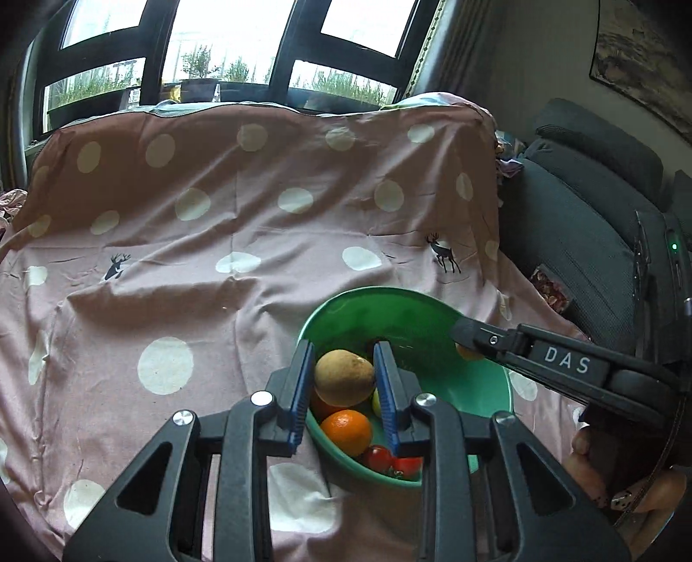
distance from camera to the surface at x=422, y=413, in centimeters? Answer: The camera is 7cm from the surface at x=422, y=413.
Which is nearer to us in this shot, the surface at x=314, y=231 or the surface at x=201, y=379? Answer: Closer: the surface at x=201, y=379
How far is the surface at x=444, y=389 from me, looking through this camera, in centimeters? Answer: Looks like 27cm.
